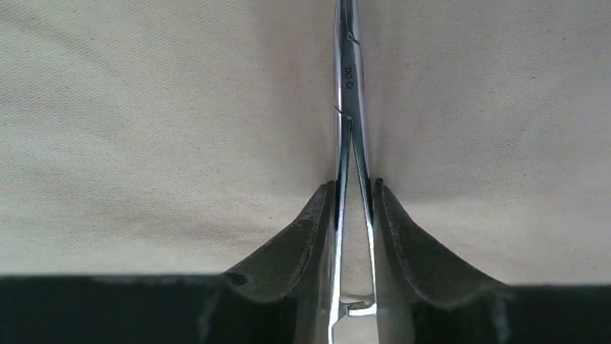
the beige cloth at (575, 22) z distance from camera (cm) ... 12
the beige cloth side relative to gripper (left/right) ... right
